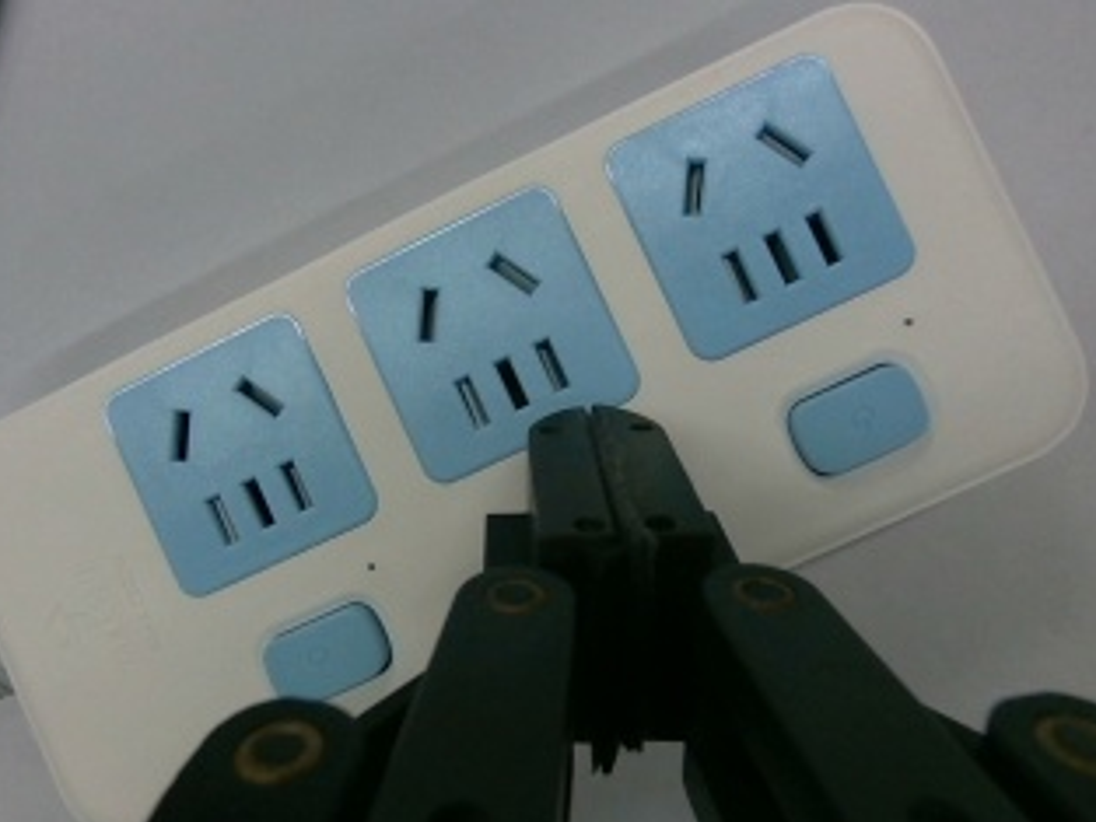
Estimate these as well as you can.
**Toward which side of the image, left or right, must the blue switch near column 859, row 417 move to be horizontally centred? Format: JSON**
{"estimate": "left"}

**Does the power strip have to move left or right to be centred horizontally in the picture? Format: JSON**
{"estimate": "left"}

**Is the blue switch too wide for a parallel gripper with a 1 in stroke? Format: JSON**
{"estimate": false}

